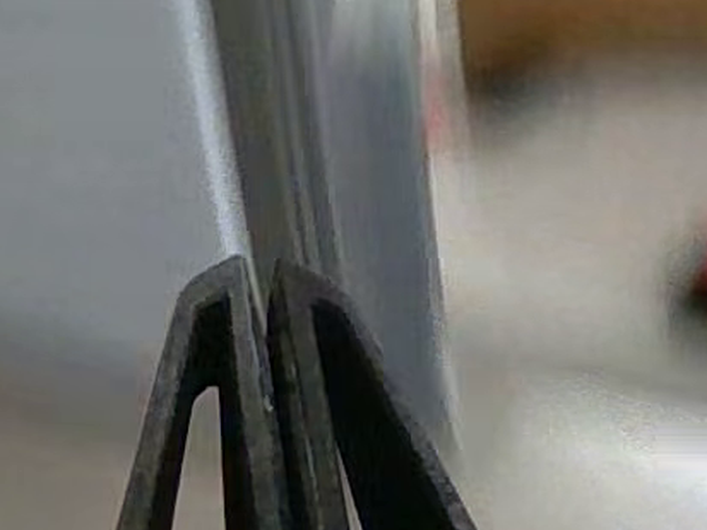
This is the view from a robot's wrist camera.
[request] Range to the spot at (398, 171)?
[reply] 49.5cm, roughly.
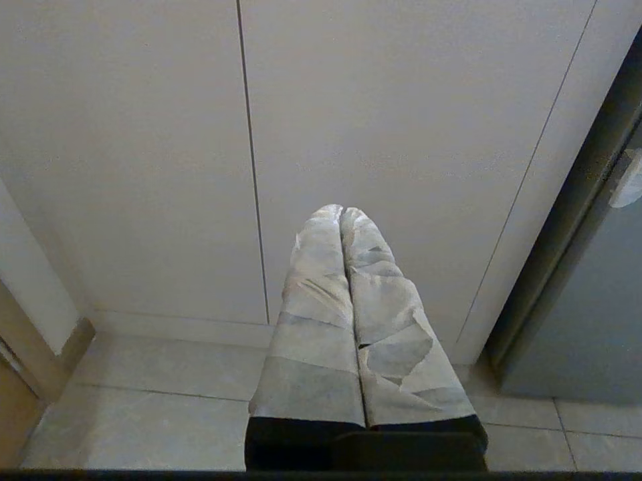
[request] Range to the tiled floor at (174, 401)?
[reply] 109.4cm, roughly.
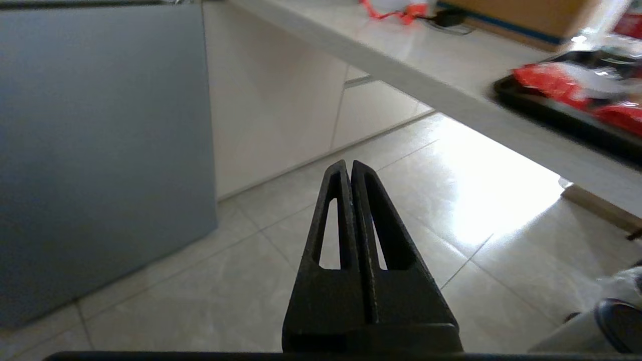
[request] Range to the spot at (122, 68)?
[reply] 73.4cm, roughly.
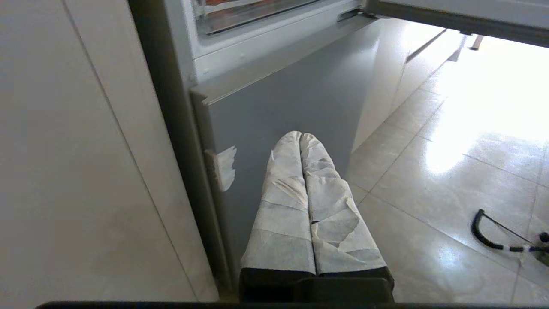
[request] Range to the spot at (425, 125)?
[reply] 180.3cm, roughly.
